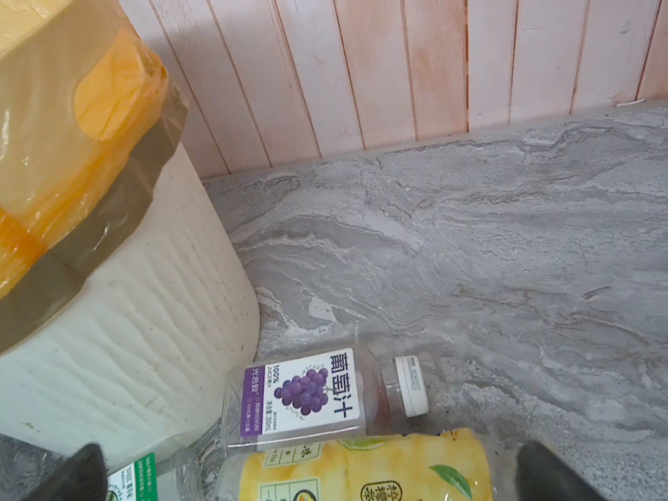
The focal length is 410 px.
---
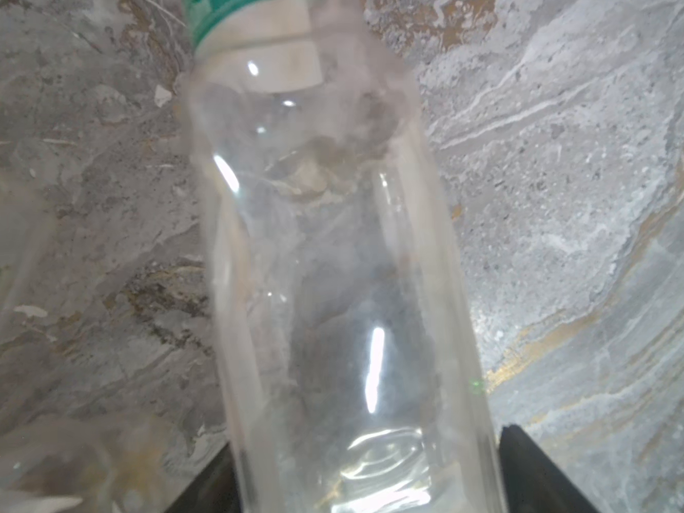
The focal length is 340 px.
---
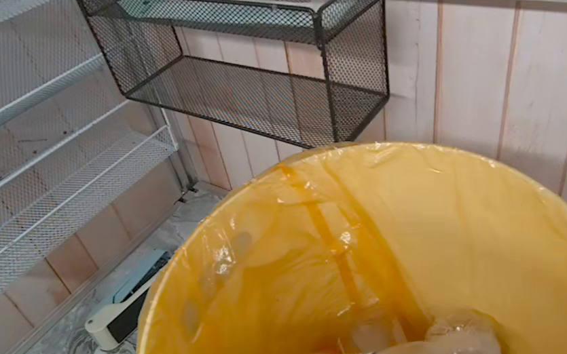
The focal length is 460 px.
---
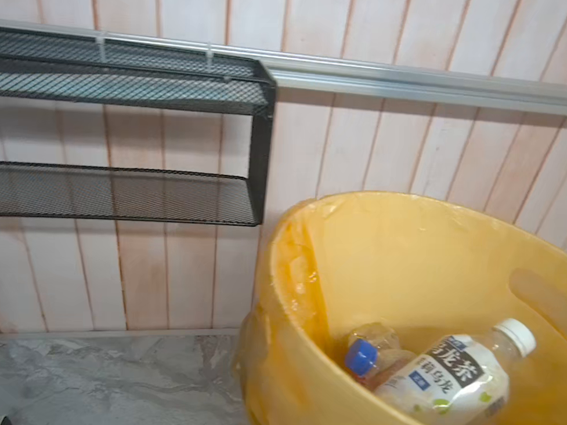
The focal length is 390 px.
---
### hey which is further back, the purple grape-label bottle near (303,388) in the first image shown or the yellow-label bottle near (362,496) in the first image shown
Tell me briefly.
That's the purple grape-label bottle.

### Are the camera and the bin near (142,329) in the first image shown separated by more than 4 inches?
yes

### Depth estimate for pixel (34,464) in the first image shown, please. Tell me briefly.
15.1 inches from the camera.

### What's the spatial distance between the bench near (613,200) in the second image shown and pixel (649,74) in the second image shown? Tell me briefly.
Roughly 1.8 inches.

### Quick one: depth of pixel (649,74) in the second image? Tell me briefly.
It's roughly 4.6 inches from the lens.

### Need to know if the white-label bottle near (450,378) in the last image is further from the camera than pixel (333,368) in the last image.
yes

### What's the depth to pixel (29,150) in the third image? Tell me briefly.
It's roughly 26.2 inches from the lens.

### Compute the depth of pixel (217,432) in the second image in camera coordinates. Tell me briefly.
Maybe 5.0 inches.

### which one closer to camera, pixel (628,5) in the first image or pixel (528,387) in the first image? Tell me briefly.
Pixel (528,387) in the first image is closest.

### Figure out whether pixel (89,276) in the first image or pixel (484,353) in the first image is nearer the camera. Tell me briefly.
Pixel (89,276) in the first image is the nearer one.

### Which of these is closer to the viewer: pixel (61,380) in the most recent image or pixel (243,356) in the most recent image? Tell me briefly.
Pixel (243,356) in the most recent image is in front.

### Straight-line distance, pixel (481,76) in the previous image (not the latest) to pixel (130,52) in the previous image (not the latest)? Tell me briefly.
The distance is about 16.6 inches.

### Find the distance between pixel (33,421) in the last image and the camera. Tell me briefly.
Its depth is about 17.3 inches.

